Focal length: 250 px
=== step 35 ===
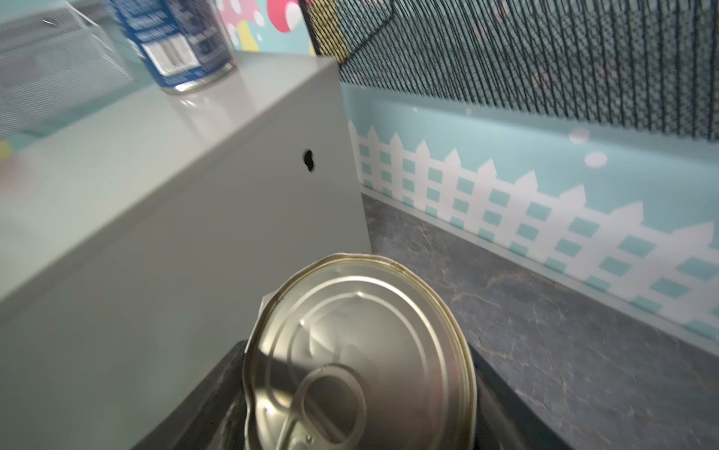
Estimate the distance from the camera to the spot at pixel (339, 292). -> Roughly 10 cm.
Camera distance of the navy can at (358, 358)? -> Roughly 8 cm.
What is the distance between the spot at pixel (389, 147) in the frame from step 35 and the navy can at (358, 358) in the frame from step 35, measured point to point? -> Roughly 50 cm.
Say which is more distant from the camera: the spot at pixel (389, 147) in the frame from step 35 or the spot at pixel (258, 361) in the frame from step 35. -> The spot at pixel (389, 147) in the frame from step 35.
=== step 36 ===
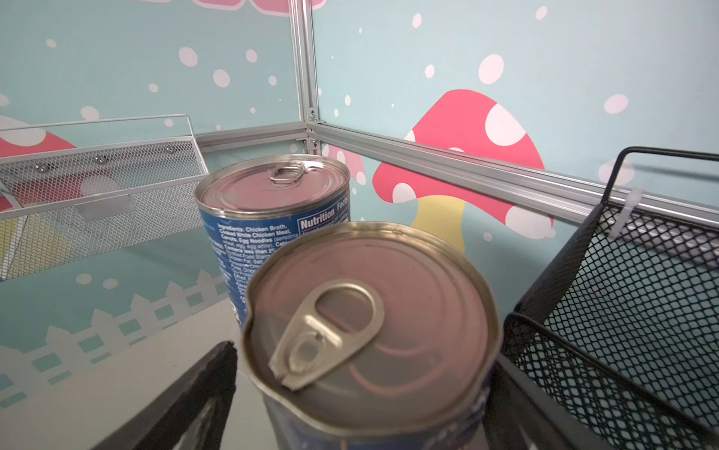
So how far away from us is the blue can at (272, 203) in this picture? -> Roughly 12 cm.
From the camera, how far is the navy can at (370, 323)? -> Roughly 7 cm.
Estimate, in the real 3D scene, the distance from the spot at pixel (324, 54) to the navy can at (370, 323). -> Roughly 56 cm.
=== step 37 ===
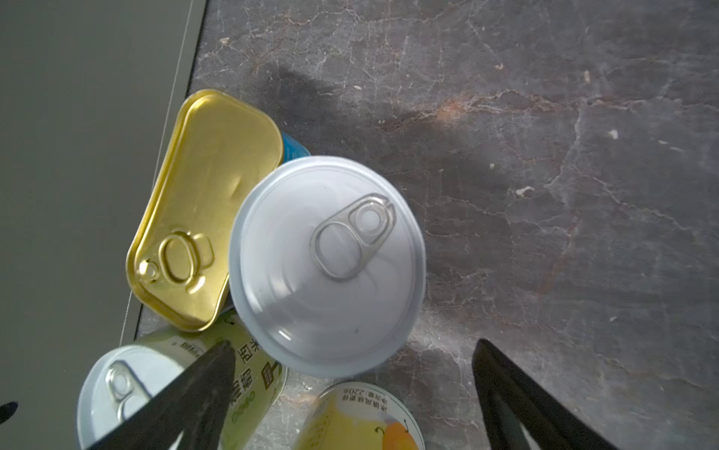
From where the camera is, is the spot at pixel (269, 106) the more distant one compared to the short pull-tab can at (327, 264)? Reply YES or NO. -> YES.
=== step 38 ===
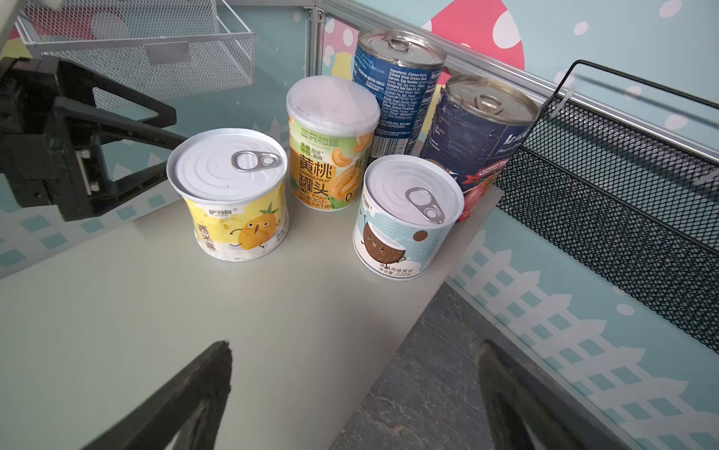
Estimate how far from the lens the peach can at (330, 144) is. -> Roughly 19 cm.
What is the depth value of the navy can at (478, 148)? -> Roughly 19 cm.
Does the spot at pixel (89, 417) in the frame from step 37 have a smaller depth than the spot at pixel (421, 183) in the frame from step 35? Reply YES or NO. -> YES.
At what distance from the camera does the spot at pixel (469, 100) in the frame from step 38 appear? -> Roughly 19 cm.
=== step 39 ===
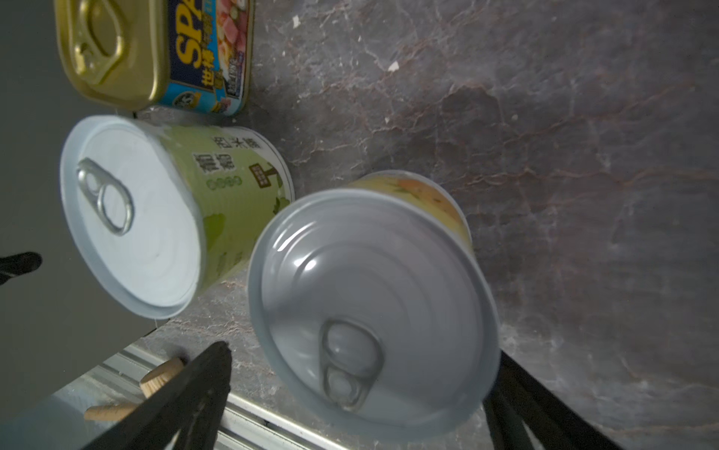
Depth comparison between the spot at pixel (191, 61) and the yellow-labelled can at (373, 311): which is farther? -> The spot at pixel (191, 61).
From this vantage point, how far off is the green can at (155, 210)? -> Roughly 9 cm.
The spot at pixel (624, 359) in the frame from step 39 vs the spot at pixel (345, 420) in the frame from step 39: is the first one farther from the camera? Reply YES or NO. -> YES.
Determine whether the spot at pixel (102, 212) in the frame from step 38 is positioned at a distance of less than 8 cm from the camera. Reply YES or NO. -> NO.
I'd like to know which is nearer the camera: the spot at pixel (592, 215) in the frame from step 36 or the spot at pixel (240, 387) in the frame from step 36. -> The spot at pixel (240, 387) in the frame from step 36.
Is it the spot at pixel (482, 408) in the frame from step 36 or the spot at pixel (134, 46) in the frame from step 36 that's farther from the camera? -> The spot at pixel (134, 46) in the frame from step 36.
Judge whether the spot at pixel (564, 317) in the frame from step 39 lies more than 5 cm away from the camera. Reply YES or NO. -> YES.
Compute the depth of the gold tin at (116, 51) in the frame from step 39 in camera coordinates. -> Roughly 9 cm.
